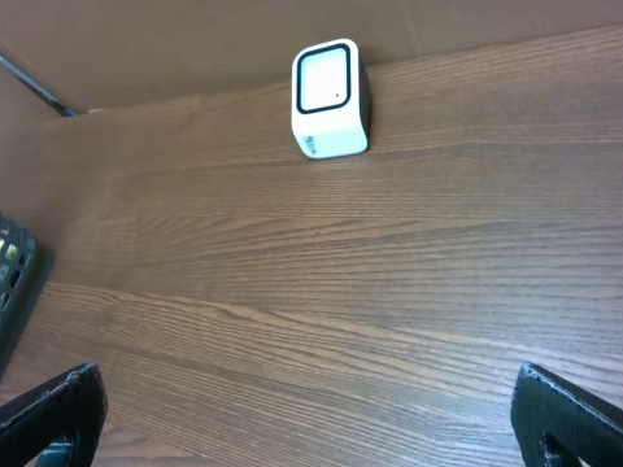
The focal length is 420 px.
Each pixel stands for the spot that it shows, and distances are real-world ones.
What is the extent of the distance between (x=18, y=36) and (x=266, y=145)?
1.950ft

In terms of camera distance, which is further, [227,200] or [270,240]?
[227,200]

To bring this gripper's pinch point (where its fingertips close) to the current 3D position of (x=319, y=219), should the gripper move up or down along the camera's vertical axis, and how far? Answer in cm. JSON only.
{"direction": "up", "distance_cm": 5.1}

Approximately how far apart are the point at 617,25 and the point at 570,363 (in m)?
0.390

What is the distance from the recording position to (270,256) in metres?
0.521

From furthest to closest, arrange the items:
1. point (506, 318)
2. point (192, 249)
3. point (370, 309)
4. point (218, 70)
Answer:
point (218, 70)
point (192, 249)
point (370, 309)
point (506, 318)

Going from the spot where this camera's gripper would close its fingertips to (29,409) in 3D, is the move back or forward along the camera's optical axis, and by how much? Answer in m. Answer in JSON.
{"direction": "back", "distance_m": 0.024}

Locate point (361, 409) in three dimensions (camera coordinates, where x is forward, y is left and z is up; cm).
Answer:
(39.5, -4.7, -16.5)

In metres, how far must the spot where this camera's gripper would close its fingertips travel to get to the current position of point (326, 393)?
0.343

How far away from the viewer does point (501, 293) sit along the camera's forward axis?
1.286 feet

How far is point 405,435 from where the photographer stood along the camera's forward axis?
0.369 metres

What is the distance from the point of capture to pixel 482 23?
0.516 metres

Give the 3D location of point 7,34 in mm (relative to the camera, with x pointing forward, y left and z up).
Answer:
(806, 596, 390)

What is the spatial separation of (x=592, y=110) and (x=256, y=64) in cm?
47.7

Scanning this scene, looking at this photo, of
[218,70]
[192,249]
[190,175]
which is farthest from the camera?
[218,70]

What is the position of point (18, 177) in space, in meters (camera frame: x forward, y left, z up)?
(0.900, 0.637, 0.123)

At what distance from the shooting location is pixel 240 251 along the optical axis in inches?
21.43

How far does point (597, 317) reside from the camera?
1.157ft

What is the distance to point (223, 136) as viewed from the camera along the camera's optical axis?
67.0cm

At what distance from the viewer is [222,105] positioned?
2.335ft

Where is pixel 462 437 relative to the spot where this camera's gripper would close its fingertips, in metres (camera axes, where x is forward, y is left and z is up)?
(0.257, -0.128, -0.136)

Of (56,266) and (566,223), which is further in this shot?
(56,266)

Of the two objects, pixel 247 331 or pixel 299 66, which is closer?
pixel 247 331

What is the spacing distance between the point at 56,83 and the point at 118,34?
0.988ft

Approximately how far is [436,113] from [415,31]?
12.0 cm

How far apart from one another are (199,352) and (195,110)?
1.434ft

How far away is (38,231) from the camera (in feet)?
2.507
